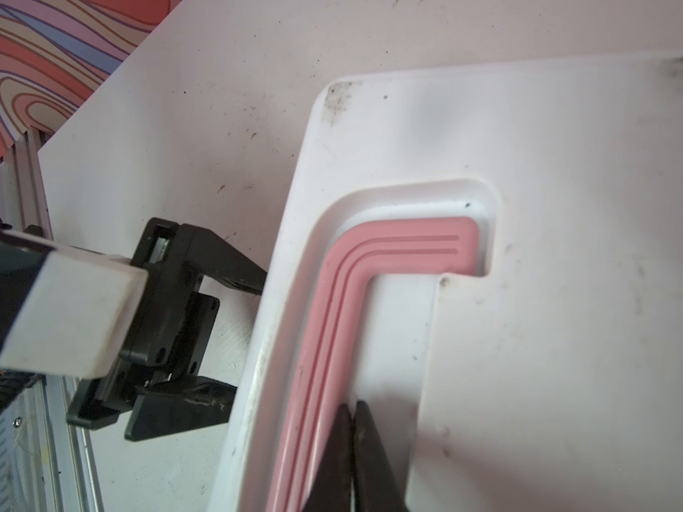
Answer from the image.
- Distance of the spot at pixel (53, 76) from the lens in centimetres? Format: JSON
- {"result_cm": 46.3}
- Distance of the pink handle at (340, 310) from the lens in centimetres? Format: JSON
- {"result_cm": 10.2}
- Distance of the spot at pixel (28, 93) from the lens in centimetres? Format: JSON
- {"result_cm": 46.2}
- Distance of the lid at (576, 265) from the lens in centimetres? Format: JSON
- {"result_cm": 7.8}
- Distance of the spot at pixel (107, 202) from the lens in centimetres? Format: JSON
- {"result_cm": 36.9}
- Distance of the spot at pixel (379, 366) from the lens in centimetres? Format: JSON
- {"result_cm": 9.7}
